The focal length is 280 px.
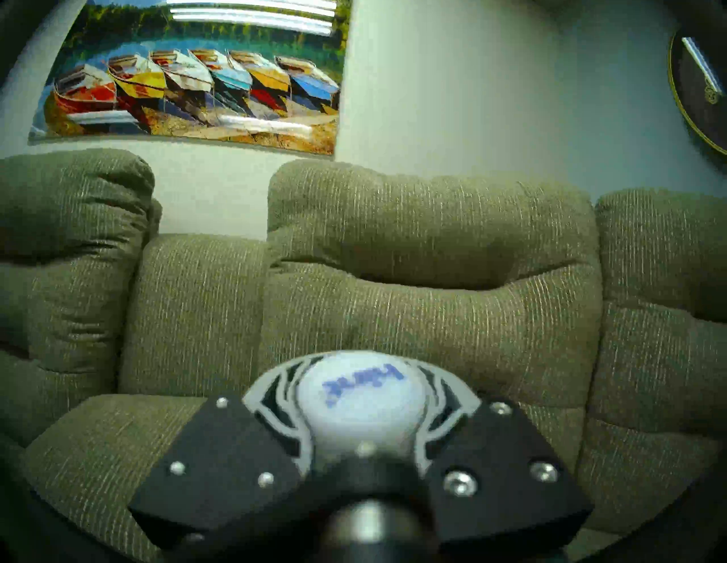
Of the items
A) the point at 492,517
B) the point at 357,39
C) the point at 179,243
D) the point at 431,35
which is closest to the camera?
the point at 492,517

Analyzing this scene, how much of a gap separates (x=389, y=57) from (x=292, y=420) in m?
1.245

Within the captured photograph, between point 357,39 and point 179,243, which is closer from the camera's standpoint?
point 179,243

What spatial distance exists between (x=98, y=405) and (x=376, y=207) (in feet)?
1.916

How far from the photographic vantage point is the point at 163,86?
0.777m

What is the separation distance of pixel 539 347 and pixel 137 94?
132.4 centimetres

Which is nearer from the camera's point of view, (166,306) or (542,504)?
(542,504)

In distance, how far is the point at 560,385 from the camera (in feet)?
1.357

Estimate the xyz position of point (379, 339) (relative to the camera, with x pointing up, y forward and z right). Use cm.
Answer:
(-11.0, 48.0, 3.5)

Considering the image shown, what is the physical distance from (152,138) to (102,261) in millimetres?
571

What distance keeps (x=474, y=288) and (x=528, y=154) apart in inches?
37.18

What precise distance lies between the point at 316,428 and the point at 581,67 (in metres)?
1.765

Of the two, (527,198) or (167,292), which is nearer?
(527,198)

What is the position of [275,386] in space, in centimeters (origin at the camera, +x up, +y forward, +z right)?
(-3.4, 8.3, -2.6)

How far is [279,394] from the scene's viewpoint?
0.081 metres

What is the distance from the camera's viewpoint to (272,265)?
573mm

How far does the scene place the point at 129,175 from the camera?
52.3 cm

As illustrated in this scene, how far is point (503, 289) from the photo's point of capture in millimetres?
512

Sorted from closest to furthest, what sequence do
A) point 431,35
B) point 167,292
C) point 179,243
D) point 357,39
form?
point 167,292 < point 179,243 < point 357,39 < point 431,35

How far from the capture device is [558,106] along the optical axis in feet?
3.734

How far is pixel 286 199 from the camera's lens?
0.567 m

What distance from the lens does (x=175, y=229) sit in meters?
0.834

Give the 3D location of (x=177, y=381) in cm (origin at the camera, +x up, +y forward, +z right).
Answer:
(-21.3, 51.5, -36.8)
